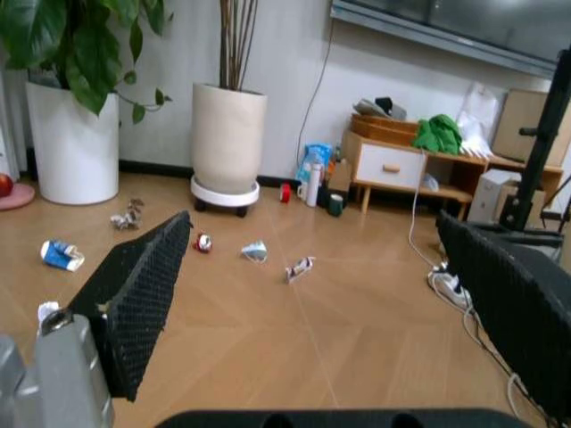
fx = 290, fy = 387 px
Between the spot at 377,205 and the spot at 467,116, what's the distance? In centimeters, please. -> 91.8 centimeters
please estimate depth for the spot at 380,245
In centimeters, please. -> 161.0 centimeters
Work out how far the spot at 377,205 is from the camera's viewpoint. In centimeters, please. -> 217.4 centimeters
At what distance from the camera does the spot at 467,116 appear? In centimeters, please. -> 225.6 centimeters
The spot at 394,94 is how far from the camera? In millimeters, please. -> 2128 millimeters
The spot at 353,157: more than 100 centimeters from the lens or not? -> yes
